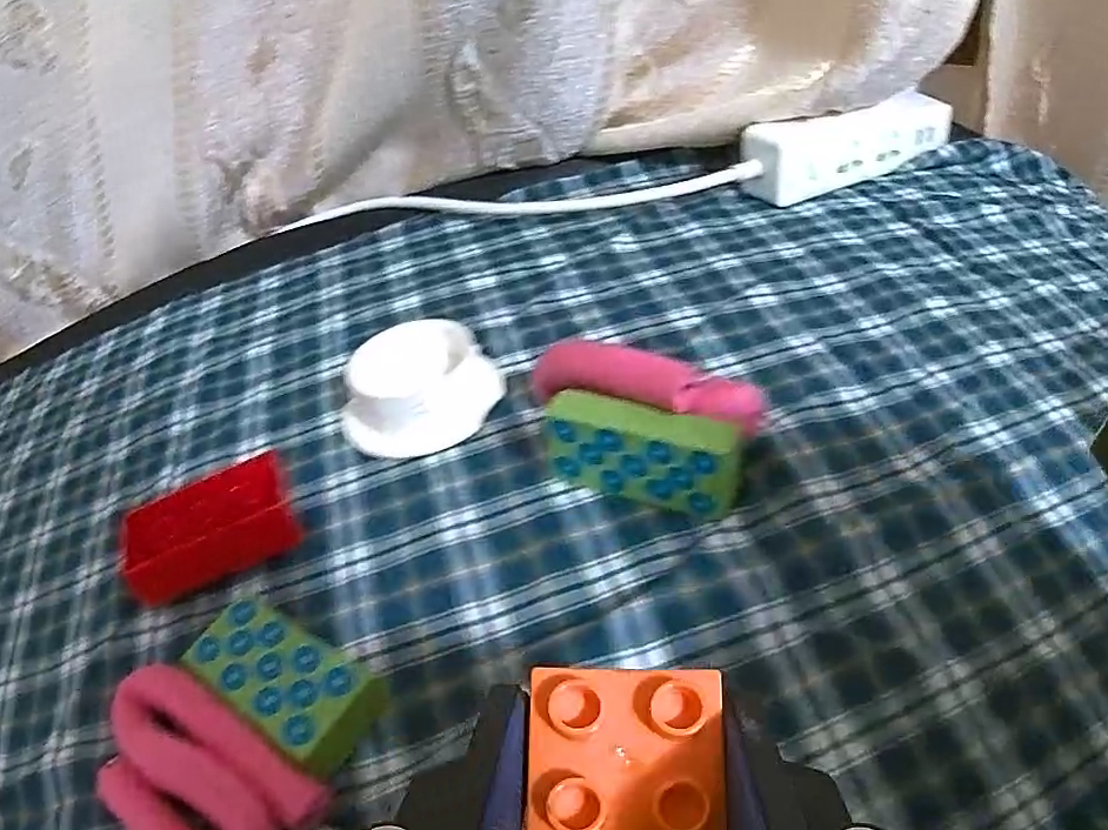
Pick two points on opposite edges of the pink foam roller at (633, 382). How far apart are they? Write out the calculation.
Real size ≈ 8.1 cm
Edges: (534, 367), (764, 403)
Apparent size = √((764 − 534)² + (403 − 367)²) = 233 px
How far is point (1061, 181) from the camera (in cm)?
42.4
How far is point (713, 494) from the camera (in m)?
0.223
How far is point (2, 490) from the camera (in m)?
0.271
